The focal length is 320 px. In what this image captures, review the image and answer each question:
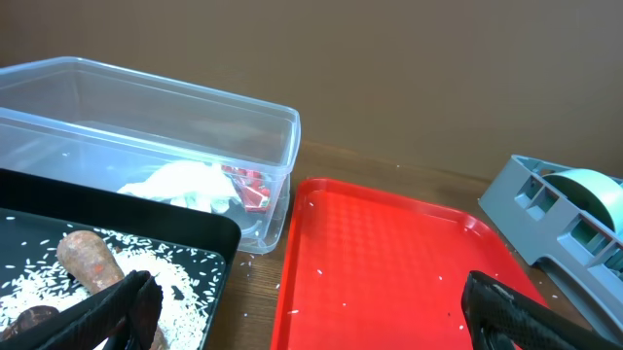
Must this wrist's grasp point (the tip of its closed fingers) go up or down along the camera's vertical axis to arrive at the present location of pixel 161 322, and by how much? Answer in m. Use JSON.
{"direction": "down", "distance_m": 0.080}

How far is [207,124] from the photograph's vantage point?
0.45 metres

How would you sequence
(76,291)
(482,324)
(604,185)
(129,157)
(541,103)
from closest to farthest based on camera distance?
(482,324)
(76,291)
(129,157)
(604,185)
(541,103)

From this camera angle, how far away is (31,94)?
361 millimetres

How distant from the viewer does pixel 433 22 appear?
0.52 metres

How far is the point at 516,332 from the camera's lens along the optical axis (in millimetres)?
71

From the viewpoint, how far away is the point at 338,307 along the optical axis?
0.30 m

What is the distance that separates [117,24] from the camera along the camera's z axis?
1.746ft

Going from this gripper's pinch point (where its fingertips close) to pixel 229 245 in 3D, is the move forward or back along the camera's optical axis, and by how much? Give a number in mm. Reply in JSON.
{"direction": "forward", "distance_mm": 213}

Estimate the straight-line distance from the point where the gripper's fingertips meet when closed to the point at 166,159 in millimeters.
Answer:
229

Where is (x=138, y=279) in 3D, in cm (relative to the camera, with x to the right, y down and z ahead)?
(-4.8, 2.8, 8.6)

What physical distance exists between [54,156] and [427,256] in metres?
0.41

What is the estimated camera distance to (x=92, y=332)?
0.07m

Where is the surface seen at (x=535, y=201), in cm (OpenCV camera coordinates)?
(32.4, 3.7, 45.3)

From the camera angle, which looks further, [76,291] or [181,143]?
[181,143]

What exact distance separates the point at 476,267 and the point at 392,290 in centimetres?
14.1

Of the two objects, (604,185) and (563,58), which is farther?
(563,58)

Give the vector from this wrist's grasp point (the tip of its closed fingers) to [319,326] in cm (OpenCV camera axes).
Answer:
(0.8, 9.8, 18.0)

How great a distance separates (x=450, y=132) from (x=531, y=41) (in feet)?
0.65

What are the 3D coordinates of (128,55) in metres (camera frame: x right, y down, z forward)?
(-0.327, -0.214, 0.557)

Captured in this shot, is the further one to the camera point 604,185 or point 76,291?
point 604,185

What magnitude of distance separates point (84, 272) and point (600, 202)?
558mm

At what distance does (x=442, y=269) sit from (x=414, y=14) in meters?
0.41

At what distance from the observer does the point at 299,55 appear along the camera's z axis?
553 millimetres

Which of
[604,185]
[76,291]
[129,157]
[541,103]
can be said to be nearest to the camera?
[76,291]

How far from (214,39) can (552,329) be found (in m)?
0.59

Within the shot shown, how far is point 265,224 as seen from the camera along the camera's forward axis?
0.35 m
